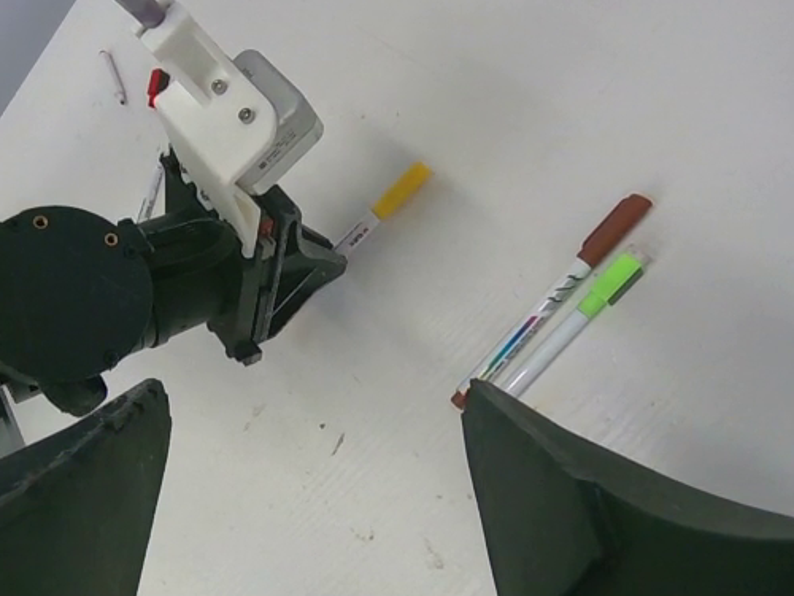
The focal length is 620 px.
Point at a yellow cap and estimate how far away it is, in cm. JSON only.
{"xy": [413, 178], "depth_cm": 39.0}
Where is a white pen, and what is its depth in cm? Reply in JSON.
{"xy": [107, 56], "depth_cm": 62.5}
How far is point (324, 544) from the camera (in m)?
0.365
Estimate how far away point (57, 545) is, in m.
0.086
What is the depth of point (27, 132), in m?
0.680
